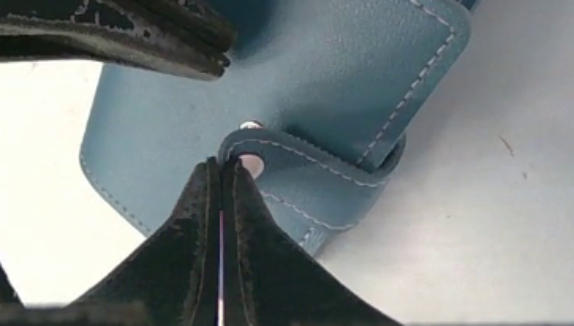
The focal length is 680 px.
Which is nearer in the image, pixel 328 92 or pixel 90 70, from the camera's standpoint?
pixel 328 92

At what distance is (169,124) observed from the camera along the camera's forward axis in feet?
0.552

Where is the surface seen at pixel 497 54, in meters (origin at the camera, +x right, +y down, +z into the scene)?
(0.043, -0.023, 0.144)

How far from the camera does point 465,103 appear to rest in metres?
0.153

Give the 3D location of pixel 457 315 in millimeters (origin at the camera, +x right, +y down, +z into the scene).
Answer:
(43, 39, 183)

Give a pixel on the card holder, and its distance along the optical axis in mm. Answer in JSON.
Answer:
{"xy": [294, 29], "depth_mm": 135}

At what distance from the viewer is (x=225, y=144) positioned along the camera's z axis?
150 mm

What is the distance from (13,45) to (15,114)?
111 millimetres

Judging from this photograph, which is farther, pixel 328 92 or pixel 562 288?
pixel 562 288

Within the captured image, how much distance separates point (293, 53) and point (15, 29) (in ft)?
0.190

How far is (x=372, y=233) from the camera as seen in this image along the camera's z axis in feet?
0.603

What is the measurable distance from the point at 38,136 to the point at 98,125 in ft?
0.192

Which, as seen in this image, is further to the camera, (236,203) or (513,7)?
(513,7)

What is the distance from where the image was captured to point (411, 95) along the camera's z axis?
0.424 feet

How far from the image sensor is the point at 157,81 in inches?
6.55

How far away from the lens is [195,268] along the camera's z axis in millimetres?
90

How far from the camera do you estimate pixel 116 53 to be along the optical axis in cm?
12.1

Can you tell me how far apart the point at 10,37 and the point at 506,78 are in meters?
0.103
